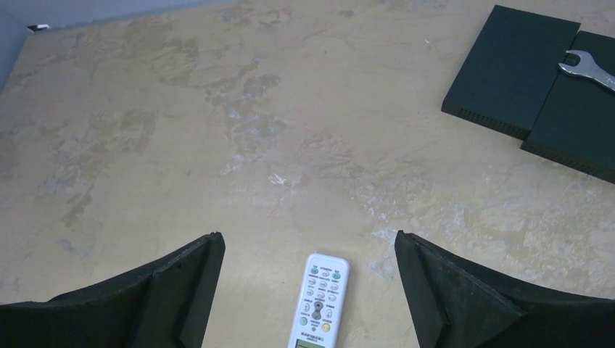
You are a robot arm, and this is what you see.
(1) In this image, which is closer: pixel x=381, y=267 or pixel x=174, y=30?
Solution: Pixel x=381, y=267
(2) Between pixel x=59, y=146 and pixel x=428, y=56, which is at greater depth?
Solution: Pixel x=59, y=146
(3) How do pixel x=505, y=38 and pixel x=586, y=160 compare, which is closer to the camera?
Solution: Pixel x=586, y=160
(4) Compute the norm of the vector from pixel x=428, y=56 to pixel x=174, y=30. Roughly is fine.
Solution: 0.45 m
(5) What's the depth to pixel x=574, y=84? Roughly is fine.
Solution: 0.35 m
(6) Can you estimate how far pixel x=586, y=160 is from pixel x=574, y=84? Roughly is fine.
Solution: 0.09 m
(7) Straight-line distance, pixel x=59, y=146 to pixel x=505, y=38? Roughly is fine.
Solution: 0.71 m
